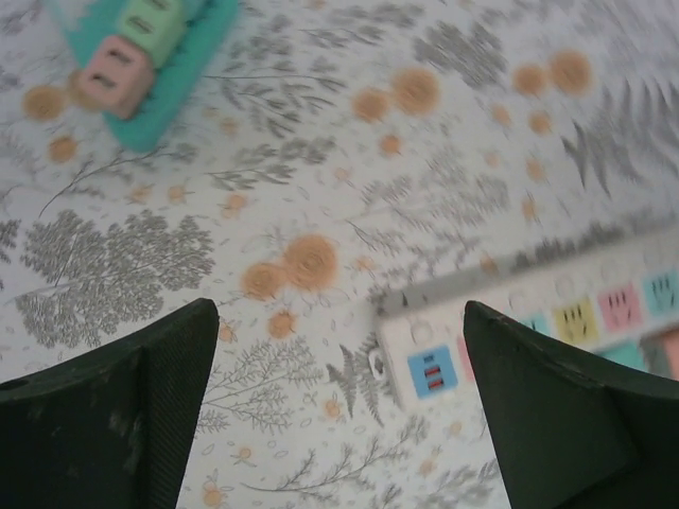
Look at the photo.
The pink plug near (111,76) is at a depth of two hundred fifty-five millimetres.
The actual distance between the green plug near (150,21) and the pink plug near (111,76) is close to forty-three millimetres.
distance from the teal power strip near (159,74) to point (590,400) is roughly three hundred twenty-six millimetres
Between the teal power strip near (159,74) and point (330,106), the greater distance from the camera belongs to point (330,106).
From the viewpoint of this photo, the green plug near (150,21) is two hundred sixty millimetres away.
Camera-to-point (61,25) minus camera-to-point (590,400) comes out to two hundred thirty-eight millimetres.
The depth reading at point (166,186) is three hundred thirty-three millimetres.
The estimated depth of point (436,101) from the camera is three hundred fifty-nine millimetres.
